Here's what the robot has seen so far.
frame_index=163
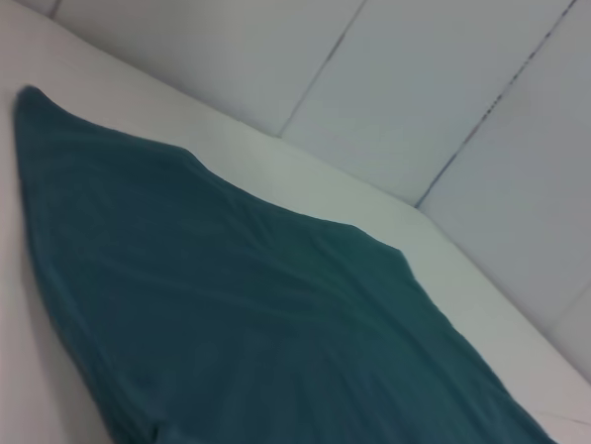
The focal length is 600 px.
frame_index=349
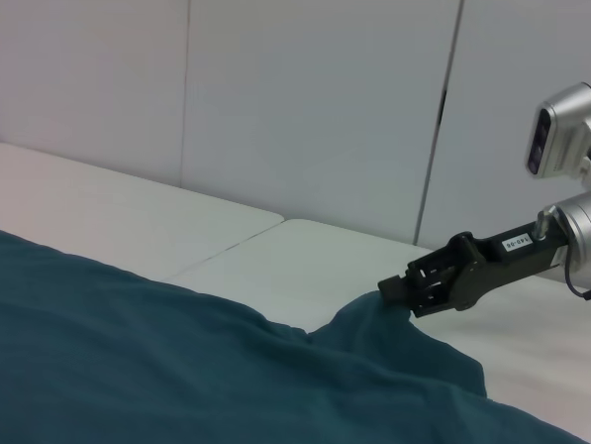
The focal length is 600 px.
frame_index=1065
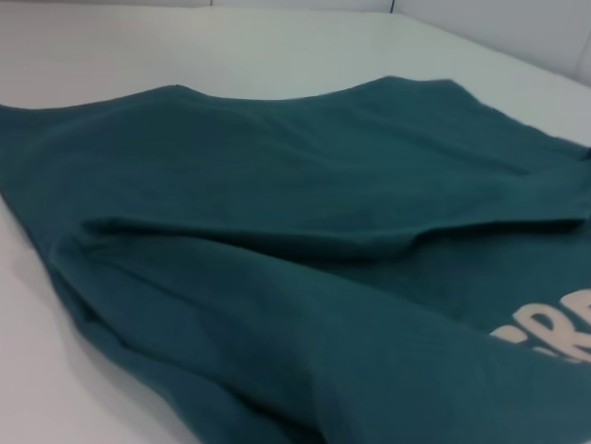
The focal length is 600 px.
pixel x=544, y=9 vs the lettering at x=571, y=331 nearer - the lettering at x=571, y=331
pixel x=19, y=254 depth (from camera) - 31 cm
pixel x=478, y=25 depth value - 98 cm
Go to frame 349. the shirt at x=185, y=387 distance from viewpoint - 41 cm
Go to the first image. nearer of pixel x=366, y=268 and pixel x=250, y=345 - pixel x=250, y=345
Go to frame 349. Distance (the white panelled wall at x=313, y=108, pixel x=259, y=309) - 36 cm
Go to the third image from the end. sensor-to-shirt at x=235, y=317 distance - 44 cm
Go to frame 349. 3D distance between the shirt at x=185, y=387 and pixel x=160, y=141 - 58 cm
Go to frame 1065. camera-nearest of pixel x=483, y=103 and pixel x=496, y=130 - pixel x=496, y=130
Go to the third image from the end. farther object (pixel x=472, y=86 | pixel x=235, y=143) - pixel x=472, y=86
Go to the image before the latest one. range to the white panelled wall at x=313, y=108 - 82 cm
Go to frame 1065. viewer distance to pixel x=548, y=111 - 70 cm
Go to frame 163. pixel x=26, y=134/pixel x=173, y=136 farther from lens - pixel x=173, y=136
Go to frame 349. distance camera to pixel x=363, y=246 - 76 cm
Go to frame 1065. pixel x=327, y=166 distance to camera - 45 cm
